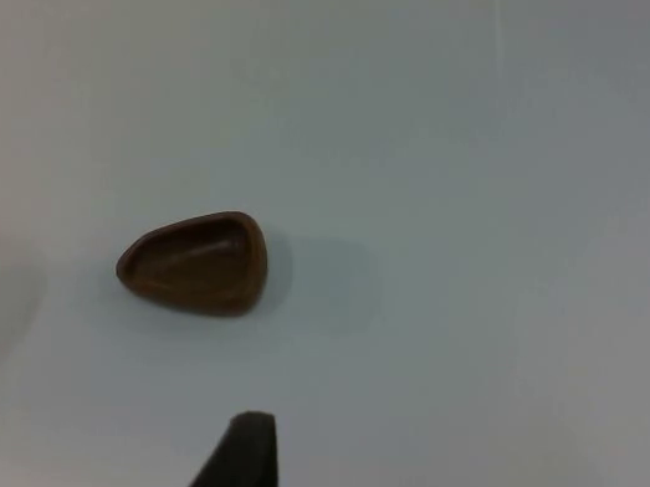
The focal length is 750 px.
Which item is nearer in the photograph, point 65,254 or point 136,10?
point 65,254

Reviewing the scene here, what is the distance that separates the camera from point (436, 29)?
669 millimetres

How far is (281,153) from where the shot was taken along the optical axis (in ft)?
1.87

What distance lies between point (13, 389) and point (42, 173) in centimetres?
18.4

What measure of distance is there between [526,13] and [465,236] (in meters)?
0.28

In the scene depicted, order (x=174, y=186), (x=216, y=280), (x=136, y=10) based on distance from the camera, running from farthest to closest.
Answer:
(x=136, y=10) → (x=174, y=186) → (x=216, y=280)

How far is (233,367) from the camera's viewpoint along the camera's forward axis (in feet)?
1.47

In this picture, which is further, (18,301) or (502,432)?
(18,301)

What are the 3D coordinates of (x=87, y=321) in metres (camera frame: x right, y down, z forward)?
(-0.149, 0.049, 0.472)

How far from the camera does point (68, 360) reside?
0.45 m

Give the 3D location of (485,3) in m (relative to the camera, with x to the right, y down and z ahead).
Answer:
(0.144, -0.216, 0.694)

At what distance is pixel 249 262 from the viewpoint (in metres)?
0.47

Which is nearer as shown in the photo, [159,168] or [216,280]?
[216,280]

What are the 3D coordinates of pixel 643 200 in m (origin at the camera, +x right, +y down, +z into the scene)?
(0.218, -0.029, 0.530)

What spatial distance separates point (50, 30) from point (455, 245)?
16.61 inches

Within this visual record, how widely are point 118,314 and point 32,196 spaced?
0.433 ft

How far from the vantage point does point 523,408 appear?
1.402ft

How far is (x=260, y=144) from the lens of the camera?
1.892 feet

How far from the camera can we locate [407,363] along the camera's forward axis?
447 millimetres

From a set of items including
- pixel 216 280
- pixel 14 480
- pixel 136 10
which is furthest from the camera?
pixel 136 10

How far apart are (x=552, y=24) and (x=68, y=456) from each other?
20.59 inches

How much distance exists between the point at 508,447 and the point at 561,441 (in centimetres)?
2.8

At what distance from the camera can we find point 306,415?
16.78 inches
